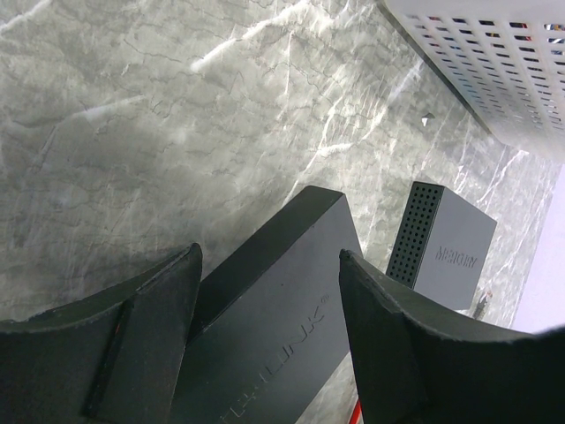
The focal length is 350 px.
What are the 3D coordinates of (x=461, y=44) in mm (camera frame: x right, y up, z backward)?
(101, 95, -192)

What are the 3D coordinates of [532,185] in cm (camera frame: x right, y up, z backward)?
(40.5, 4.6, -55.0)

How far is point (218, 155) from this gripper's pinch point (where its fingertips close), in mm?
48

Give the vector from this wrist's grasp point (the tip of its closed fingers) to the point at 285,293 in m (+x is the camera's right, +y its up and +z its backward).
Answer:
(0.008, -0.019, -0.010)

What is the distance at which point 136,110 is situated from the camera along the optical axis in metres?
0.123

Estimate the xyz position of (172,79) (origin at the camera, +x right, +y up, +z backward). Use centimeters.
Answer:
(-4.1, 5.1, -13.0)

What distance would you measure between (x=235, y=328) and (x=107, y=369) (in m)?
0.074

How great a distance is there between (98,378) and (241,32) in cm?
13.4

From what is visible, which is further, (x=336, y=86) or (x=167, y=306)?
(x=336, y=86)

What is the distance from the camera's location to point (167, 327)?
0.110 metres

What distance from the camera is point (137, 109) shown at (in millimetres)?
123

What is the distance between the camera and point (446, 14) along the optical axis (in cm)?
16.9

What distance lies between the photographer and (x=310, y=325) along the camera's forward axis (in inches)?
7.01

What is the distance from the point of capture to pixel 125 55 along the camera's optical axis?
0.117 m

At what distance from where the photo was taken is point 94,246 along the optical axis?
124 millimetres

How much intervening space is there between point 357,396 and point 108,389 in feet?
0.874

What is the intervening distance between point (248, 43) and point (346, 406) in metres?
0.277

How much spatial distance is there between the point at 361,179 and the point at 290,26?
0.104 m

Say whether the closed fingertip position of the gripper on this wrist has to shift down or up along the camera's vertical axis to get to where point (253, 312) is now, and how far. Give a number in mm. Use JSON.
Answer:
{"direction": "down", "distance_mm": 24}

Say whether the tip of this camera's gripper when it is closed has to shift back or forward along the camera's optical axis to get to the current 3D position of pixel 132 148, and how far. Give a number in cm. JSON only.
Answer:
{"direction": "back", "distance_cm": 2.4}

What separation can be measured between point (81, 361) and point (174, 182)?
0.086m

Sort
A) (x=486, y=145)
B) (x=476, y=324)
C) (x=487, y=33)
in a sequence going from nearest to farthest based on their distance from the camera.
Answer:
(x=476, y=324), (x=487, y=33), (x=486, y=145)

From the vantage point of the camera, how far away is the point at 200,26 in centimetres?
13.2

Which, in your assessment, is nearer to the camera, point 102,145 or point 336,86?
point 102,145

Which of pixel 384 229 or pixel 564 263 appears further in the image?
pixel 564 263

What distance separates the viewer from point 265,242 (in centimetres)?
16.3

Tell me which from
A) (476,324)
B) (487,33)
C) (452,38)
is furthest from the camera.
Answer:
(452,38)
